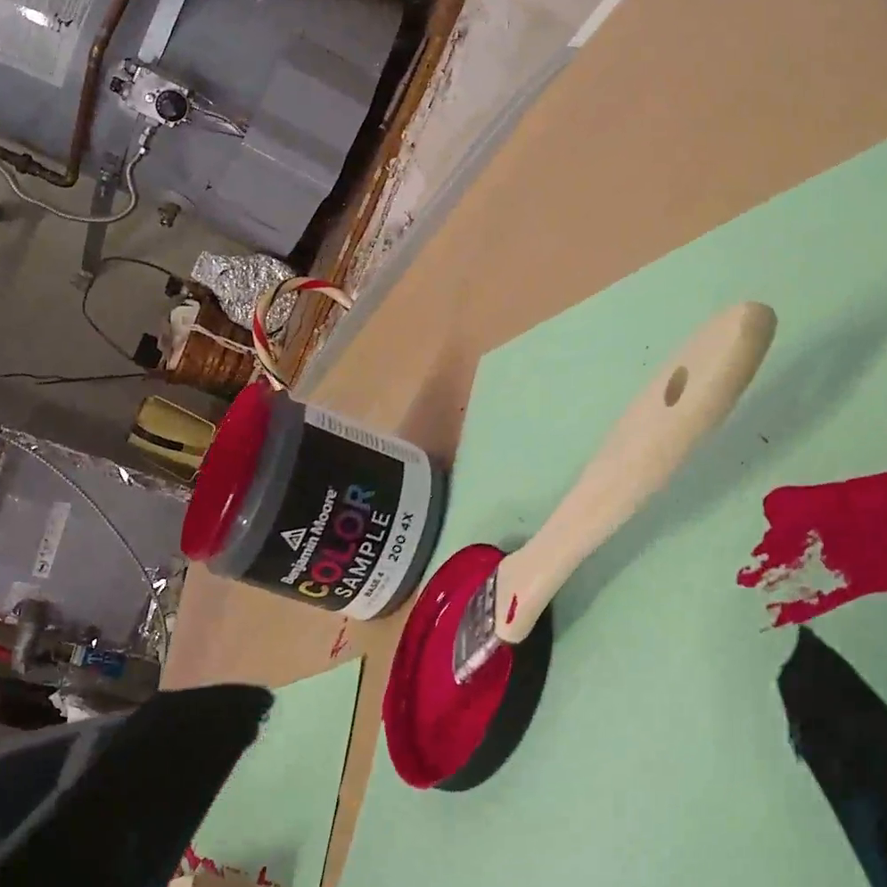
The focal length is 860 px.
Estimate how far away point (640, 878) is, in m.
0.174
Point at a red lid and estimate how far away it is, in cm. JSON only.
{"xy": [229, 466], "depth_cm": 29.9}
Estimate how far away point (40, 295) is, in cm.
199.2
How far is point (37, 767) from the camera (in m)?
0.082
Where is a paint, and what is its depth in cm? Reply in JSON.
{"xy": [840, 540], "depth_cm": 16.3}
